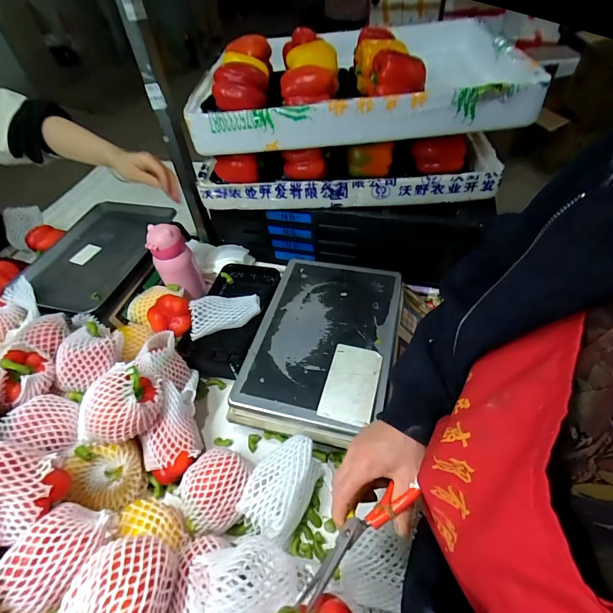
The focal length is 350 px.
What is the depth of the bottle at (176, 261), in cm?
72.6
